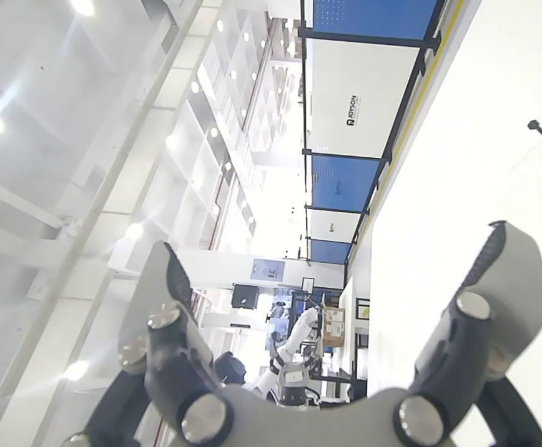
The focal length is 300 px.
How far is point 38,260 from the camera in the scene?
4.616 meters

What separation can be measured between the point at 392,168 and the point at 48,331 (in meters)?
5.243

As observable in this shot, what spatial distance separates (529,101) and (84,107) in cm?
586.1

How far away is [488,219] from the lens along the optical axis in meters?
0.261

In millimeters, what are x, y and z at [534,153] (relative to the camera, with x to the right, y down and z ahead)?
(226, -61, 203)

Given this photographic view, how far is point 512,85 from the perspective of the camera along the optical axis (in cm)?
24.0

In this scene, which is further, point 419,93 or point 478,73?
point 419,93

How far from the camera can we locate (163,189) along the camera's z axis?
20.401 ft

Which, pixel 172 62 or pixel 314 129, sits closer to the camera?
pixel 314 129

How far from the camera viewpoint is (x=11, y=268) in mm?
4315

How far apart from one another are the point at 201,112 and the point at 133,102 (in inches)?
55.89

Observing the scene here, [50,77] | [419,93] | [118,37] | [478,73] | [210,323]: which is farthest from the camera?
[210,323]

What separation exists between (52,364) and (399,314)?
206.69 inches

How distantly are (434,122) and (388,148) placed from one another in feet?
10.086

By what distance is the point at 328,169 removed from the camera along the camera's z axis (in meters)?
3.704

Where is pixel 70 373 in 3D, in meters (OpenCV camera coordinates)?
(-2.696, 2.085, 4.440)

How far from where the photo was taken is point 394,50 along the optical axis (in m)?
2.208

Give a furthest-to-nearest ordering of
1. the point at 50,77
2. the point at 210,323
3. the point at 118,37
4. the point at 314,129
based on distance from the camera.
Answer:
the point at 210,323 → the point at 118,37 → the point at 50,77 → the point at 314,129

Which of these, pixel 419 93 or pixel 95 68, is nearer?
pixel 419 93

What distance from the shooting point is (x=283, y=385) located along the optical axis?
0.654 m

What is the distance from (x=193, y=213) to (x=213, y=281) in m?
1.787

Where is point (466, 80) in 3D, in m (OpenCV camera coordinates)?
(0.261, -0.192, 0.332)

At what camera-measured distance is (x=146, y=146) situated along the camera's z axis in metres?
5.520
